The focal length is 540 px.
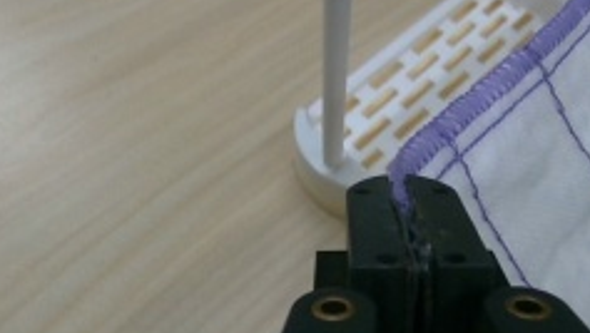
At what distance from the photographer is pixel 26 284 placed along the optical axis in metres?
0.21

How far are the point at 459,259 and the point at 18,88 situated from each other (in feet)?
0.85

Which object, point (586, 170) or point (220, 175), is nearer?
point (586, 170)

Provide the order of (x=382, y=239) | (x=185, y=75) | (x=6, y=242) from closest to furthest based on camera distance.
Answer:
(x=382, y=239), (x=6, y=242), (x=185, y=75)

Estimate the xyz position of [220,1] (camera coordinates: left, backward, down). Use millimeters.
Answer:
(40, -309, -92)

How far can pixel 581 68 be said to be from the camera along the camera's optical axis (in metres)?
0.16

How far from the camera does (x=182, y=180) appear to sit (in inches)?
9.36

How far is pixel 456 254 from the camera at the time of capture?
0.08 metres

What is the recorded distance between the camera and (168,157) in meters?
0.25

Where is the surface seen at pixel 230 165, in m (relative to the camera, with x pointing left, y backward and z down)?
(0.027, -0.241, 0.000)

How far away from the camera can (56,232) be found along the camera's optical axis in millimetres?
227

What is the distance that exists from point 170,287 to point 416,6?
19.8 centimetres

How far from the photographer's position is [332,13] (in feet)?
0.47

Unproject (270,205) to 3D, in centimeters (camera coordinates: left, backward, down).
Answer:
(1.0, -22.7, 1.6)

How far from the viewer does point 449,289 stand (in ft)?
0.24

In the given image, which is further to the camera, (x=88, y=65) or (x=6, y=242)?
(x=88, y=65)

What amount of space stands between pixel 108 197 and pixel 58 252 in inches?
1.13

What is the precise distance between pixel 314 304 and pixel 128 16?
10.68 inches

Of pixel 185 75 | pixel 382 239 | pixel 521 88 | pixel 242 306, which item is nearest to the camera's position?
pixel 382 239

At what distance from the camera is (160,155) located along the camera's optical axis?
0.811 ft

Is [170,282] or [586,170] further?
[170,282]

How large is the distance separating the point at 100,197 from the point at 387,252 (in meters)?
0.18

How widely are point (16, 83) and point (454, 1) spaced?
223mm
